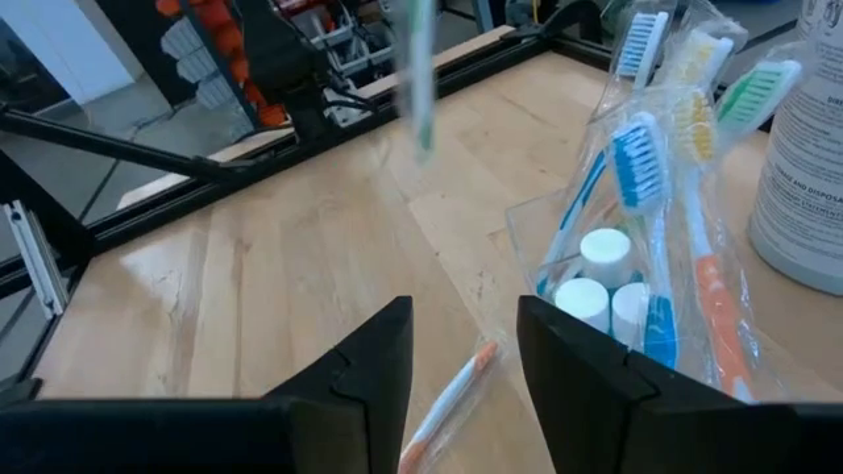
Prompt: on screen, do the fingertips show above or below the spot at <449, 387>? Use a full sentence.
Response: In the image, the fingertips are above the spot at <449, 387>.

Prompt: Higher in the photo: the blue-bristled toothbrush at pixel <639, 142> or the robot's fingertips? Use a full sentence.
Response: In the photo, the blue-bristled toothbrush at pixel <639, 142> appears higher than the robot's fingertips.

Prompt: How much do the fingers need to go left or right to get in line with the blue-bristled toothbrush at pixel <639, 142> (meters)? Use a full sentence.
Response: Compared with the fingertips, the blue-bristled toothbrush at pixel <639, 142> sits off to the side by 0.061 meters right.

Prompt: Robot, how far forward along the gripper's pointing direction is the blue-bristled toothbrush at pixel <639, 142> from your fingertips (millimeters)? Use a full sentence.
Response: The forward distance from the fingertips along the gripper's pointing direction to the blue-bristled toothbrush at pixel <639, 142> is 48 millimeters.

